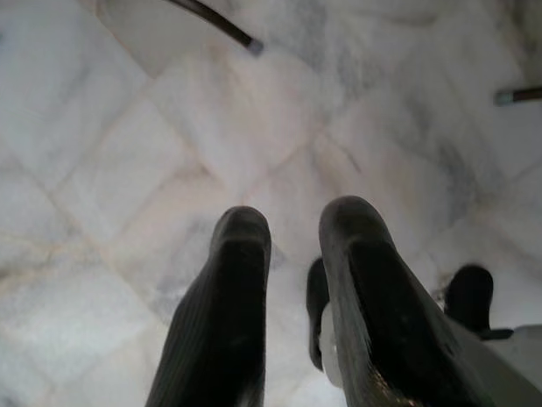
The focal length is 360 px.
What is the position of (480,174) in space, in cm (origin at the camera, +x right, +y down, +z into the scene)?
(37.2, -5.1, 63.9)

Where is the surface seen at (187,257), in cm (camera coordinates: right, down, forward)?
(-15.6, 10.0, 67.2)

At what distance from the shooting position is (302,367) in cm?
65.9

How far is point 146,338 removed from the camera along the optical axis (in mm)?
680

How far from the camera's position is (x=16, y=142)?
0.69 meters

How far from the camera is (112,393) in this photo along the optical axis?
68.4cm

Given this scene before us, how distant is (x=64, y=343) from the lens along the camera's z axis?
68.8cm

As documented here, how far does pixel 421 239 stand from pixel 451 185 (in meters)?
0.11

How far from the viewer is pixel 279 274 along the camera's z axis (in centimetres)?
66.5

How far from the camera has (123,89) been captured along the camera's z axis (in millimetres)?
674

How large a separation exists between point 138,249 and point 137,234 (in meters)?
0.03

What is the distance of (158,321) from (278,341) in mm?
229

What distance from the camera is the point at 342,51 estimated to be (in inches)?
25.82

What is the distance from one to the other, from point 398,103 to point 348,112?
0.298 ft

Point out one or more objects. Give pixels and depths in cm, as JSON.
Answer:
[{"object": "tiled floor", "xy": [120, 134], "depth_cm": 67.3}]
